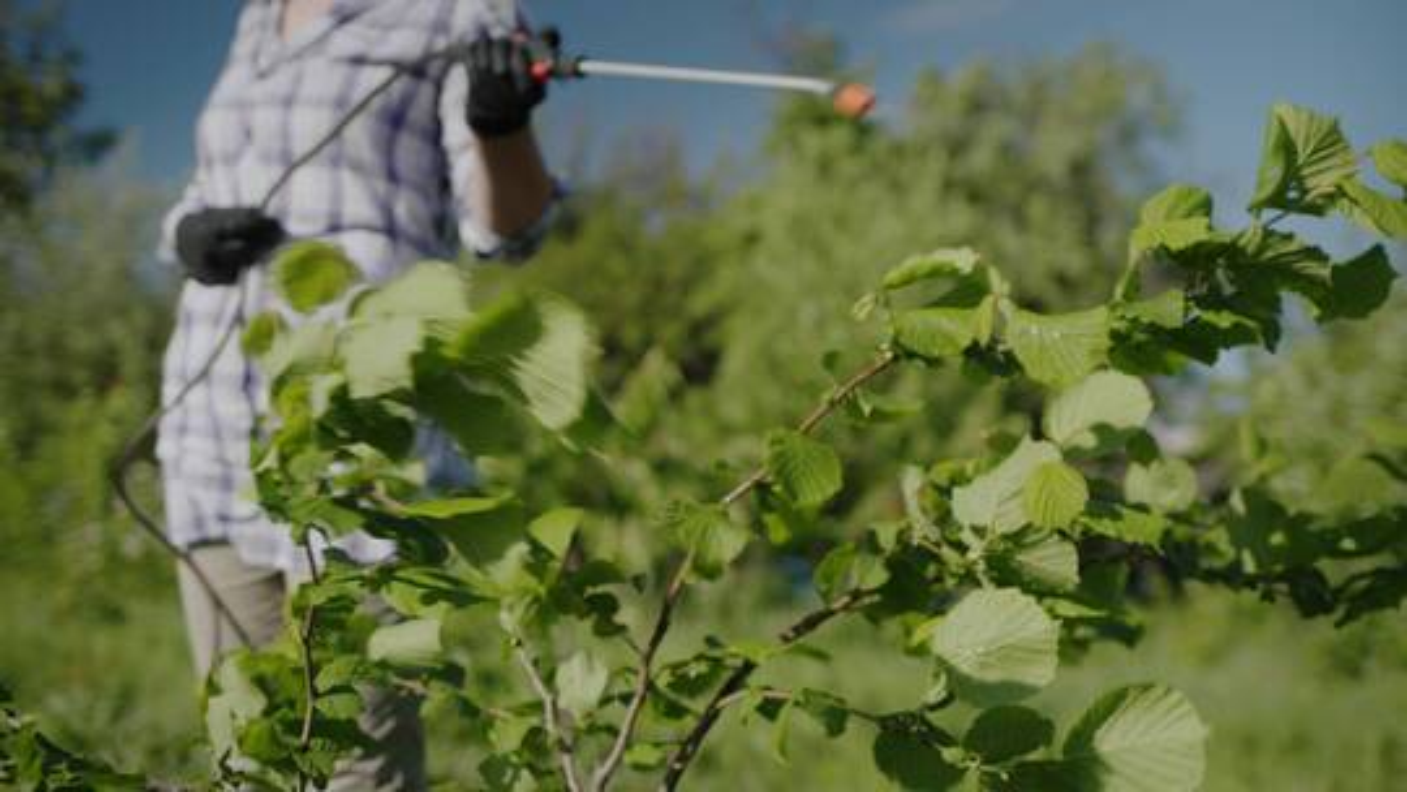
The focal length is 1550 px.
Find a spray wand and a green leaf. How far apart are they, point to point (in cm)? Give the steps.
Spray wand: pixel (678, 74), depth ≈ 163.4 cm
Green leaf: pixel (532, 353), depth ≈ 97.6 cm
Gap across the image ≈ 32.3 cm
Depth gap = 163.4 − 97.6 = 65.8 cm
Straight-line distance = √(gap across the image² + depth gap²) = √(32.3² + 65.8²) = 73.3 cm
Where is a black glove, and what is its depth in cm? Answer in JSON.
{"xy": [225, 243], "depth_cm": 197.1}
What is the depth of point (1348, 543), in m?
1.47
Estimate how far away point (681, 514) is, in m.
1.26
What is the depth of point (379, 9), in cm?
209.2
